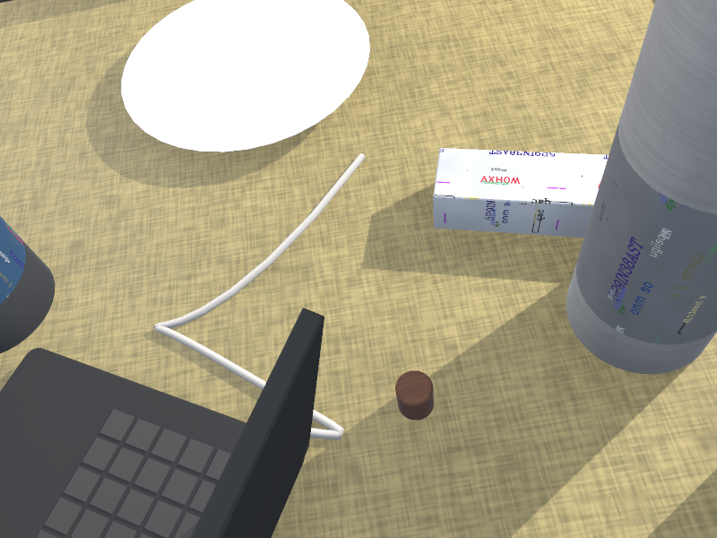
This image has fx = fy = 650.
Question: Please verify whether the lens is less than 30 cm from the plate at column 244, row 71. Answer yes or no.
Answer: no

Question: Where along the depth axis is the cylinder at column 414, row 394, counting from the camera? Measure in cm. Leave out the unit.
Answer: 37.2

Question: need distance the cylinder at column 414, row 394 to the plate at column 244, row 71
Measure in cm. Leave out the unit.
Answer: 35.3

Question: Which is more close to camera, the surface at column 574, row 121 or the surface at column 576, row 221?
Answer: surface at column 576, row 221

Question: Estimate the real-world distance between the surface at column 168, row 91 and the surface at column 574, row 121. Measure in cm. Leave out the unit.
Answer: 34.8

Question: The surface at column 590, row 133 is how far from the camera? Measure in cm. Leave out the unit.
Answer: 50.0

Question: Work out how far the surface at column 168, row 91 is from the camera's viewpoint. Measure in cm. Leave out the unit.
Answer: 57.2

